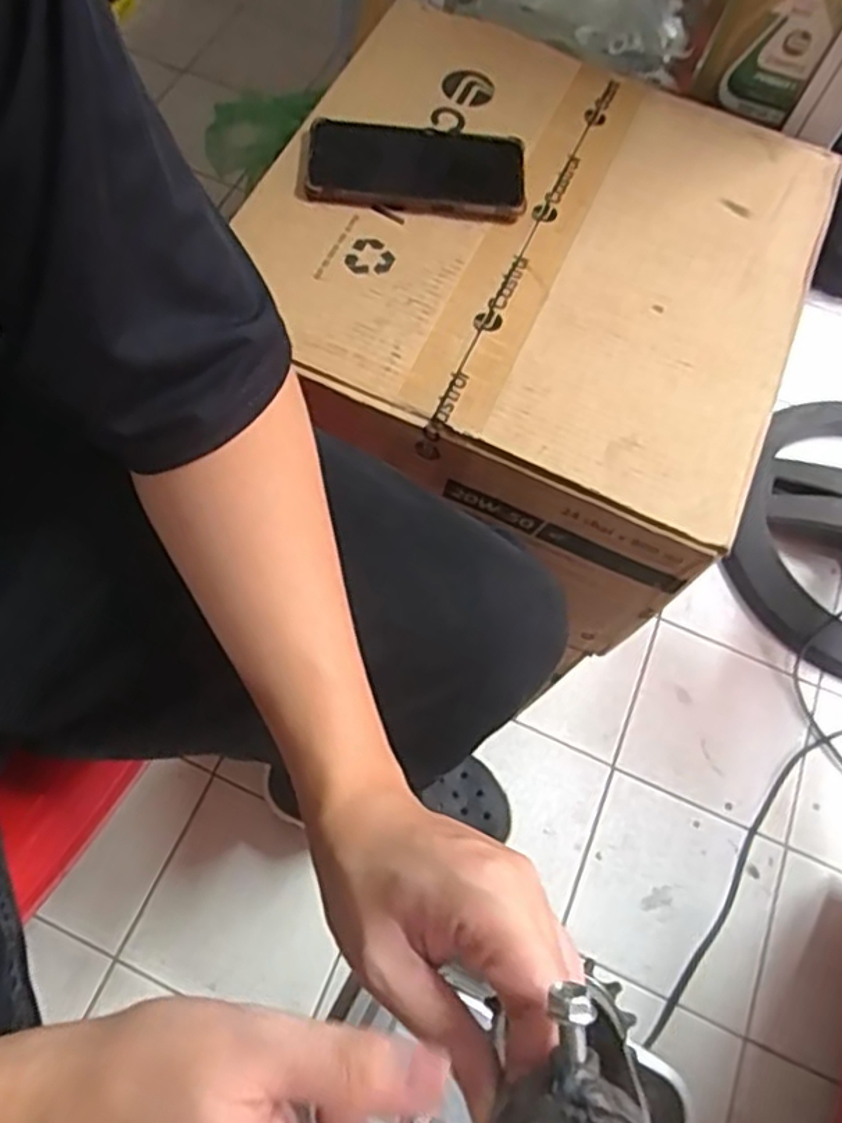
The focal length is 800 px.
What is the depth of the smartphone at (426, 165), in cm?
60.2
